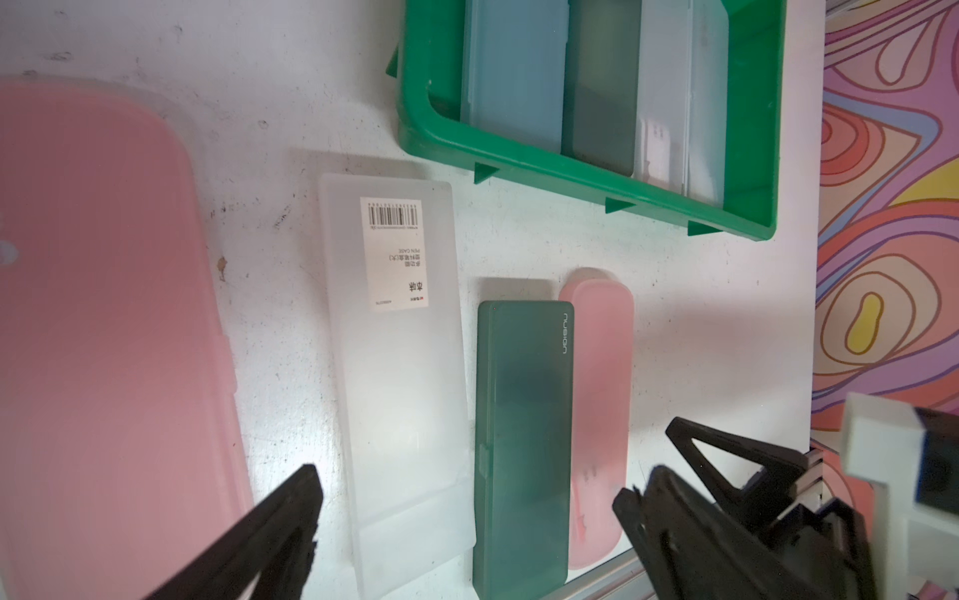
How distant is the dark green case @ [524, 344] from the gripper fingertips? (Unit: cm)
13.4
How far is the pink plastic pencil case @ [601, 298] laterally from where the fingertips are? (Unit: cm)
right: 9.7
